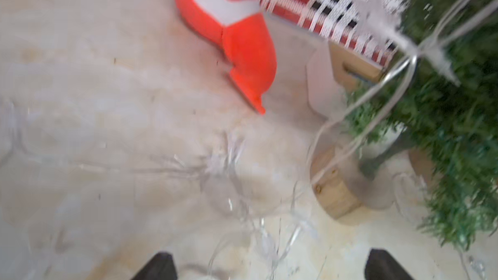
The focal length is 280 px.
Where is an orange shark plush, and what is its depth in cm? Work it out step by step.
Location: (217, 3)
Edges: (207, 38), (257, 0)
Apparent span = √((257 - 207)² + (38 - 0)²) = 63 px
True span ≈ 8.2 cm
Distance = focal length × true span / apparent span = 280 × 8.2 / 63 = 36.4 cm
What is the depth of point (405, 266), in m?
0.354
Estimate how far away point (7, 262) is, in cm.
18.0
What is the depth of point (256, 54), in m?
0.371
